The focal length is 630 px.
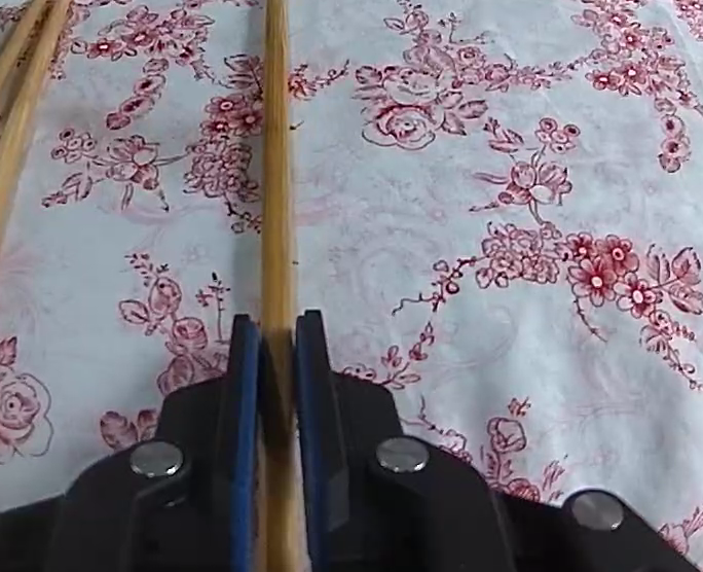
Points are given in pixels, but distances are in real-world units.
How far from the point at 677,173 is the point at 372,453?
5.19 inches

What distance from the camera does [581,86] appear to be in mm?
179

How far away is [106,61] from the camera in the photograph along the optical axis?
17.6cm

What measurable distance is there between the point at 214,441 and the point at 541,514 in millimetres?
45

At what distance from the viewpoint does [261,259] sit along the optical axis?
0.14 m

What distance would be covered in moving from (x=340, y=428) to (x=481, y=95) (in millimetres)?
121

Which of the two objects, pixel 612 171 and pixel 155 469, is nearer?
pixel 155 469

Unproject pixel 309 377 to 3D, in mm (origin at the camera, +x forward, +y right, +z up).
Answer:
(99, -6, -14)

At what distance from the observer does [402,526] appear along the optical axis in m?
0.07

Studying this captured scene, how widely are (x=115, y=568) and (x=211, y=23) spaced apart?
173 millimetres

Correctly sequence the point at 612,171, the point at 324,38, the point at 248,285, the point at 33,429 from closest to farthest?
1. the point at 33,429
2. the point at 248,285
3. the point at 612,171
4. the point at 324,38

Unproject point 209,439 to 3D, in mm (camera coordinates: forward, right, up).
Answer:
(86, -19, -22)

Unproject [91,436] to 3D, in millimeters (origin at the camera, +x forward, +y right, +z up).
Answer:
(118, -51, -32)

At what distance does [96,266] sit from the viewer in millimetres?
138

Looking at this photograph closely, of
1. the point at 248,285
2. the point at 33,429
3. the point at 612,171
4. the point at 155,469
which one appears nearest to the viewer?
the point at 155,469

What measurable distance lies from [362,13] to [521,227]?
9.3 centimetres

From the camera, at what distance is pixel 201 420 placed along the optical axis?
0.295 ft

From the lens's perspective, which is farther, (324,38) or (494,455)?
(324,38)

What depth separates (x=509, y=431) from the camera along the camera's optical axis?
12.4cm

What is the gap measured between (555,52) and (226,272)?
0.13 m

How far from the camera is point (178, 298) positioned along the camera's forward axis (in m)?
0.14

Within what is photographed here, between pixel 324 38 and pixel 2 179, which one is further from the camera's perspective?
pixel 324 38

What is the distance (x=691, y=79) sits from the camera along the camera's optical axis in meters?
0.18
